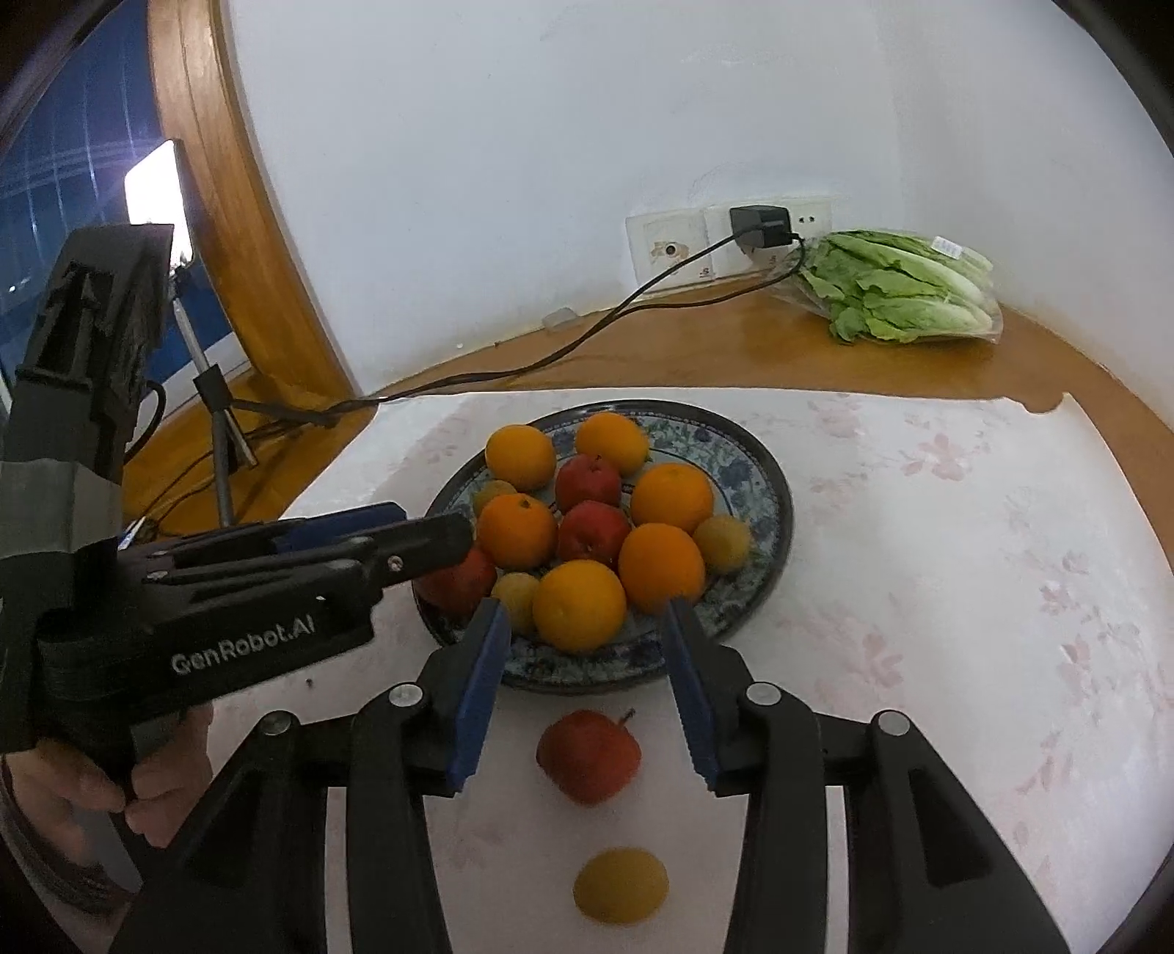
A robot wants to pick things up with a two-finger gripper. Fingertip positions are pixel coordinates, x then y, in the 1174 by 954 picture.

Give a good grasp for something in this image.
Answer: [[531, 748], [663, 765]]

